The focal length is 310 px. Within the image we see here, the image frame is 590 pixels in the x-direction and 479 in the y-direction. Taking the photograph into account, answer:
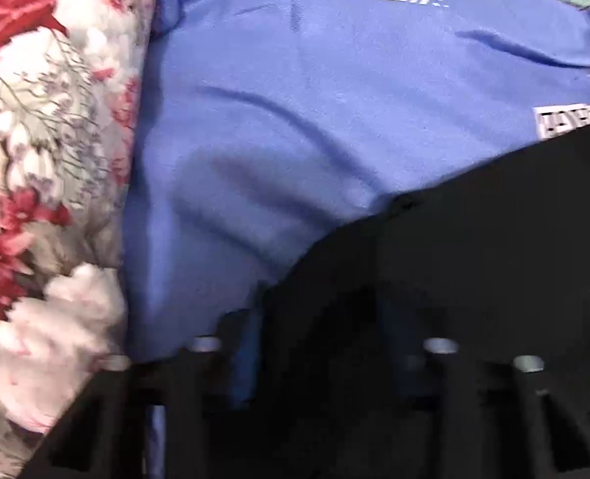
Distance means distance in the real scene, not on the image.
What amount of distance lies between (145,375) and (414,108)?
0.184 meters

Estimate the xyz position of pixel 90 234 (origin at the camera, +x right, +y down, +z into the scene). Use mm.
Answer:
(-81, 0, 101)

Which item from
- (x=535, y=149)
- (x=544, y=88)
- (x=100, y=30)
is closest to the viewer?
(x=100, y=30)

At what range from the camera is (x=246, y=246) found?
14.7 centimetres

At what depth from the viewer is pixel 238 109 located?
0.166 meters

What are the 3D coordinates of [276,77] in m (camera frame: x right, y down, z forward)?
(-0.013, -0.098, 0.166)

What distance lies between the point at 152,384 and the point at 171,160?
129 millimetres

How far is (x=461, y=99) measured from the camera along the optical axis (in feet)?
0.525

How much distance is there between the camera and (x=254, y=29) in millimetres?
179

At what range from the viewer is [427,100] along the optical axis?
159 millimetres

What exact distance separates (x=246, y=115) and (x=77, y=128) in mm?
98

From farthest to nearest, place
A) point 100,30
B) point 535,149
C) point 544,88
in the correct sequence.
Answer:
point 544,88, point 535,149, point 100,30

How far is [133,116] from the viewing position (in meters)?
0.148

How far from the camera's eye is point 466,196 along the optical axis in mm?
145

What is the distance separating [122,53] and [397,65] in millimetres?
166

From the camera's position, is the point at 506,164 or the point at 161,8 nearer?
the point at 506,164

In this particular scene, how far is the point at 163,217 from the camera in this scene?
159 mm

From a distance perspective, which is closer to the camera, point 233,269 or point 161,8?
point 233,269

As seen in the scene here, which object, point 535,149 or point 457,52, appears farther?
point 457,52

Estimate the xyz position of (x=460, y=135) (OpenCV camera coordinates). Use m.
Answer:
(0.099, -0.061, 0.154)

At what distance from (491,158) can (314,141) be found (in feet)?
0.359

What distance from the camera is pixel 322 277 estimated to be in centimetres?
13.8

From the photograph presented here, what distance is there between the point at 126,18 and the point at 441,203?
0.650ft
